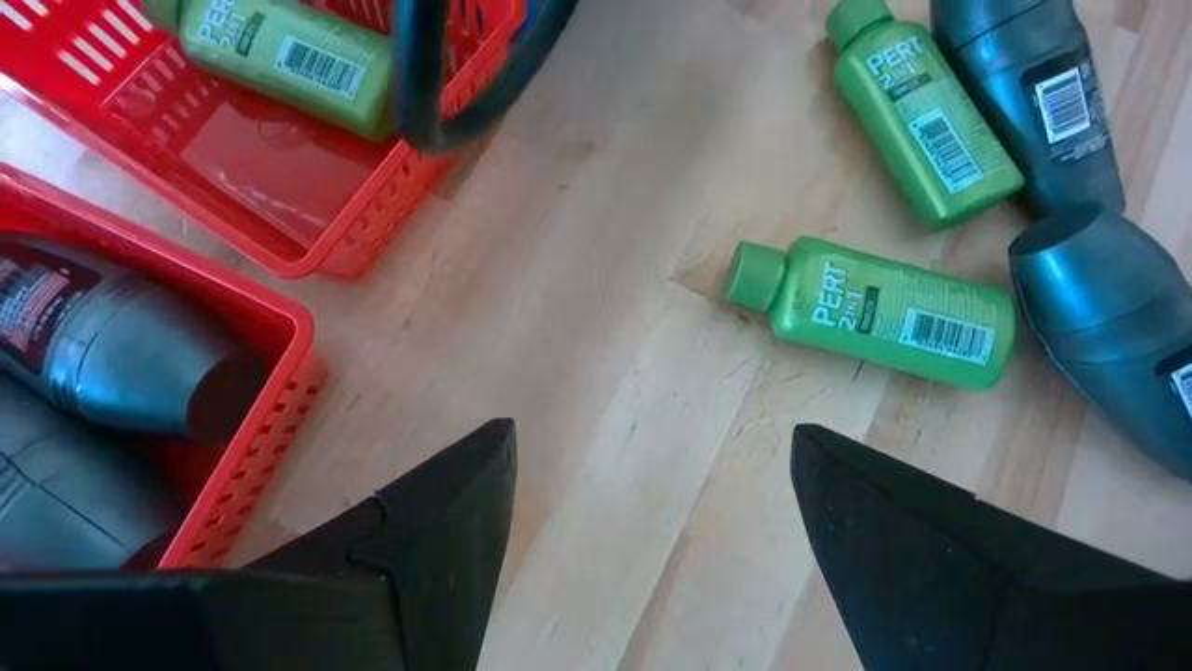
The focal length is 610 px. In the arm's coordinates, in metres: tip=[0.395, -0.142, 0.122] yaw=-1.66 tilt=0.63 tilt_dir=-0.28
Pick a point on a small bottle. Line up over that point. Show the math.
Small bottle: at (125, 355)
Where the gripper would land: (587, 476)
Offset right in the image ≈ -0.137 m
Offset up in the image ≈ 0.031 m
Image right, in the arm's axes = (cos(yaw), sin(yaw)) = (cos(-1.66), sin(-1.66)) = (-0.089, -0.996)
Image up, in the arm's axes = (-sin(yaw), cos(yaw)) = (0.996, -0.089)
Move = offset right * image right + offset up * image up = -0.137 * (-0.089, -0.996) + 0.031 * (0.996, -0.089) = (0.043, 0.134) m
New position = tip + move = (0.395, -0.142) + (0.043, 0.134) = (0.438, -0.008) m
Distance to move = sqrt(0.043^2 + 0.134^2) = 0.141 m
Already lined up (within 0.02 m)? 0.141 >= 0.02, so no
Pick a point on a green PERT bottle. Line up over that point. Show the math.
Green PERT bottle: at (853, 304)
Where the gripper would land: (587, 476)
Offset right in the image ≈ 0.089 m
Offset up in the image ≈ 0.057 m
Image right, in the arm's axes = (cos(yaw), sin(yaw)) = (cos(-1.66), sin(-1.66)) = (-0.089, -0.996)
Image up, in the arm's axes = (-sin(yaw), cos(yaw)) = (0.996, -0.089)
Move = offset right * image right + offset up * image up = 0.089 * (-0.089, -0.996) + 0.057 * (0.996, -0.089) = (0.049, -0.094) m
New position = tip + move = (0.395, -0.142) + (0.049, -0.094) = (0.444, -0.236) m
Distance to move = sqrt(0.049^2 + (-0.094)^2) = 0.106 m
Already lined up (within 0.02 m)? 0.106 >= 0.02, so no
